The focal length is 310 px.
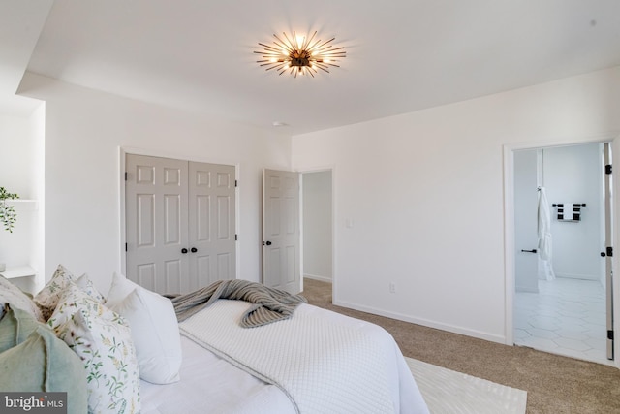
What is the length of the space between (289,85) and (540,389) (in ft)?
10.6

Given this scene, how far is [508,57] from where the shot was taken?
7.93ft

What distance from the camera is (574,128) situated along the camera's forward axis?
9.20ft

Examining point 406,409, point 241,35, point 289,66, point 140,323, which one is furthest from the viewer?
point 289,66

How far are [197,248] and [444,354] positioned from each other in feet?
9.52

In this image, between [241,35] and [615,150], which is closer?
[241,35]

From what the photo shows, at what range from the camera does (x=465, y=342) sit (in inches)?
125

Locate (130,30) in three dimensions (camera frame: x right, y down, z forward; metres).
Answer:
(-1.17, -1.15, 2.02)

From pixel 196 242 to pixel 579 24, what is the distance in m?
3.93

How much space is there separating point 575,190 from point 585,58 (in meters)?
4.72

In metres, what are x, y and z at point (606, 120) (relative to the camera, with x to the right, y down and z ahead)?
(2.56, -0.74, 2.68)

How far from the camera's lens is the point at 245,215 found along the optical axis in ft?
14.1

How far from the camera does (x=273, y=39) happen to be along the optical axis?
7.03 ft

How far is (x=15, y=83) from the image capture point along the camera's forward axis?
2383 mm

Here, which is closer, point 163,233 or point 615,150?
point 615,150

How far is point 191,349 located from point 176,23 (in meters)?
1.93

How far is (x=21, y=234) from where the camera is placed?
304 cm

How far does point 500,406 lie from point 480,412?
0.58 feet

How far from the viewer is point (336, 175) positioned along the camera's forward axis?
14.6 ft

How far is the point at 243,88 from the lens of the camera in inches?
119

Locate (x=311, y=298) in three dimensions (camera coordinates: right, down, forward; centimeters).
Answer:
(2, 142, 482)

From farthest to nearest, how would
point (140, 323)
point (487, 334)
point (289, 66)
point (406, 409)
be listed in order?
point (487, 334) → point (289, 66) → point (406, 409) → point (140, 323)

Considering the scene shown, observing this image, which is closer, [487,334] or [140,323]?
[140,323]
